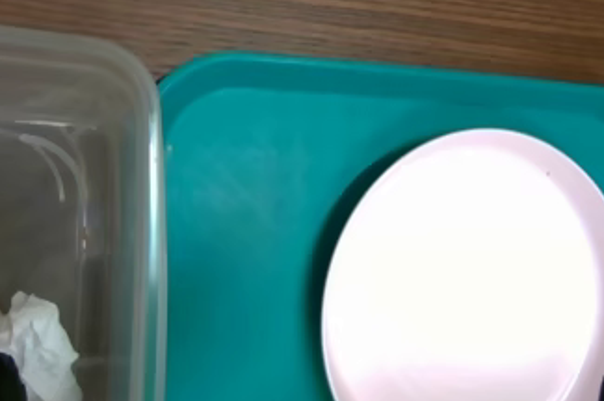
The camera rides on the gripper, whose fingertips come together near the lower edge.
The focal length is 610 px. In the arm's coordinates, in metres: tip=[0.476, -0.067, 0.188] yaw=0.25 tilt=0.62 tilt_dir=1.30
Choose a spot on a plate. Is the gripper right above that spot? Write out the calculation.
Plate: pixel (480, 310)
Spot straight below the gripper: (169, 277)
Gap right in the picture ≈ 0.164 m
Gap up in the picture ≈ -0.021 m
Picture right, in the arm's axes = (cos(yaw), sin(yaw)) = (cos(0.25), sin(0.25)) = (0.969, 0.247)
Picture up, in the arm's axes = (-sin(yaw), cos(yaw)) = (-0.247, 0.969)
Move = gap right * picture right + gap up * picture up = 0.164 * (0.969, 0.247) + (-0.021) * (-0.247, 0.969) = (0.164, 0.020) m
Target = tip + move = (0.476, -0.067) + (0.164, 0.020) = (0.640, -0.047) m
Length of the move = sqrt(0.164^2 + 0.020^2) = 0.165 m
Lined up (within 0.02 m)? 0.165 >= 0.02, so no
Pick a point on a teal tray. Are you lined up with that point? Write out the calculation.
Teal tray: pixel (288, 127)
Spot straight below the gripper: (169, 277)
Gap right in the picture ≈ 0.055 m
Gap up in the picture ≈ 0.073 m
Picture right, in the arm's axes = (cos(yaw), sin(yaw)) = (cos(0.25), sin(0.25)) = (0.969, 0.247)
Picture up, in the arm's axes = (-sin(yaw), cos(yaw)) = (-0.247, 0.969)
Move = gap right * picture right + gap up * picture up = 0.055 * (0.969, 0.247) + 0.073 * (-0.247, 0.969) = (0.035, 0.084) m
Target = tip + move = (0.476, -0.067) + (0.035, 0.084) = (0.511, 0.017) m
Length of the move = sqrt(0.035^2 + 0.084^2) = 0.091 m
Lined up (within 0.02 m)? 0.091 >= 0.02, so no
